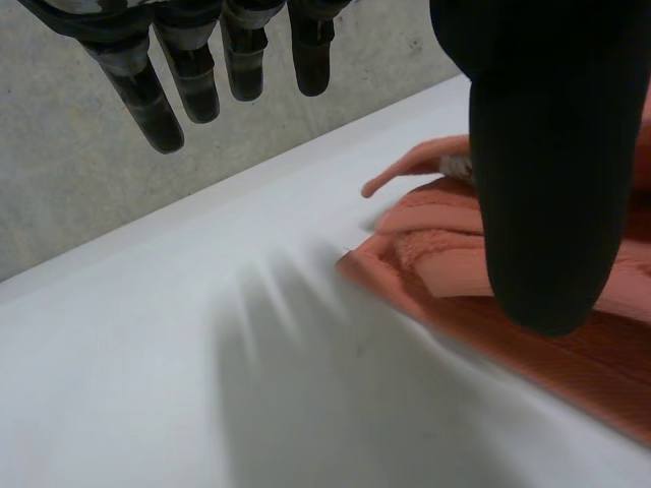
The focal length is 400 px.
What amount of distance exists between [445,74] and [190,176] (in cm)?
46.7

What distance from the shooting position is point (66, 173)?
56.6 cm

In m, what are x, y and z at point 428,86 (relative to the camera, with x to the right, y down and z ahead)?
(0.178, -0.280, 0.693)

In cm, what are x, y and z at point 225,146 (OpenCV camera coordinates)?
(-15.8, -15.7, 62.2)

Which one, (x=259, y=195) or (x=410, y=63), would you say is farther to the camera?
(x=410, y=63)

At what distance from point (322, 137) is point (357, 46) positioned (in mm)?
156

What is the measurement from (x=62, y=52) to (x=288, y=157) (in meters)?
0.325

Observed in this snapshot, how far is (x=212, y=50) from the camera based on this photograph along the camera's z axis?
1.867 ft

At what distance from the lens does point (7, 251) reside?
1.885 feet

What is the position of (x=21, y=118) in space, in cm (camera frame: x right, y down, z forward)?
(-40.8, -17.3, 53.0)

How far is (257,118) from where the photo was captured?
0.623 meters

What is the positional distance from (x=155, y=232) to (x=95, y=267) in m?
0.081

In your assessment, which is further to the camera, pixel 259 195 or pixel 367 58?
pixel 367 58

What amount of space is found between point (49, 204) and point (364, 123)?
482 mm

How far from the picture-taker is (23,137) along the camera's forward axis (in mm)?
537

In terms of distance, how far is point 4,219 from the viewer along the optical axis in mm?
560

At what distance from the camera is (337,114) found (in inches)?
26.00

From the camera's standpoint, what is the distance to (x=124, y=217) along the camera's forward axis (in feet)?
1.993

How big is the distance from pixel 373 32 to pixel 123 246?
1.629ft

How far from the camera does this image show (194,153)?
2.004 feet
